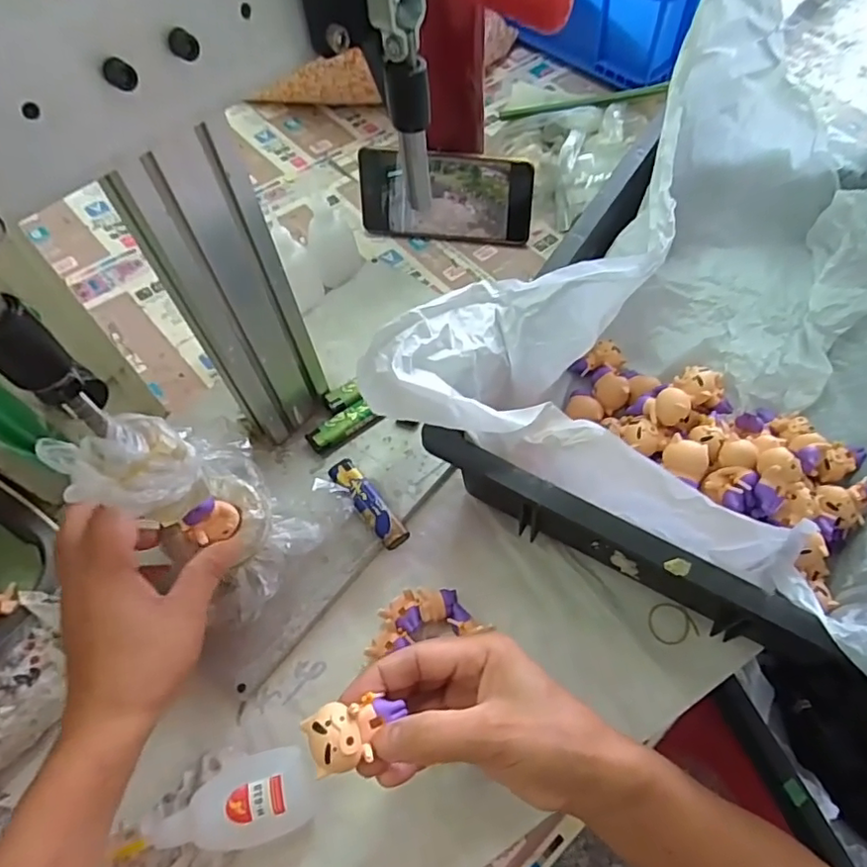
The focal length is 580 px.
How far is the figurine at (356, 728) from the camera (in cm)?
27.5
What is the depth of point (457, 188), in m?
0.562
